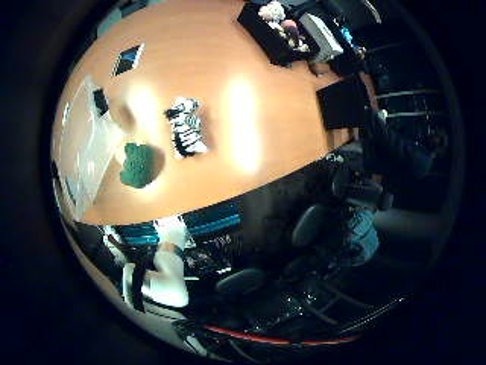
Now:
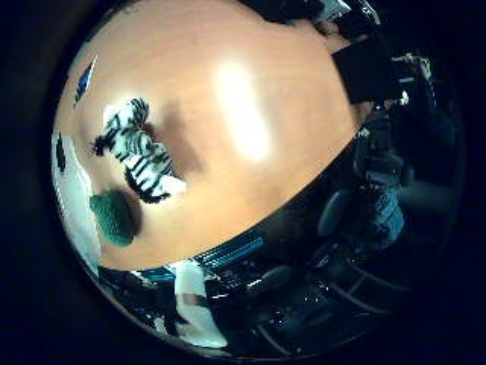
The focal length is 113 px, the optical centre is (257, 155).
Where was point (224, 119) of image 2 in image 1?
[235, 122]
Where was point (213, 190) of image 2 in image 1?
[219, 161]
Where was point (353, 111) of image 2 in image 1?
[327, 135]
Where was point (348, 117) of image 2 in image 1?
[322, 139]
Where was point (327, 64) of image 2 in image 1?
[311, 98]
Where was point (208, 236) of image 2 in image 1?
[205, 194]
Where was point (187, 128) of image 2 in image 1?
[215, 121]
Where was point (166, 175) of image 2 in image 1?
[200, 141]
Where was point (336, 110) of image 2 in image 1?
[312, 132]
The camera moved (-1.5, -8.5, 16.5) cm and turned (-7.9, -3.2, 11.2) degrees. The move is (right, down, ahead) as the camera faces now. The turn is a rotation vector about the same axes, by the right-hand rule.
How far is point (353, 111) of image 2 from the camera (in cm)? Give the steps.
Match in image 1: (327, 135)
Lens distortion: too large to triangulate
Depth ~ 45.7 cm
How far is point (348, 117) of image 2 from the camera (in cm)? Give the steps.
Match in image 1: (322, 139)
Lens distortion: too large to triangulate
Depth ~ 43.3 cm
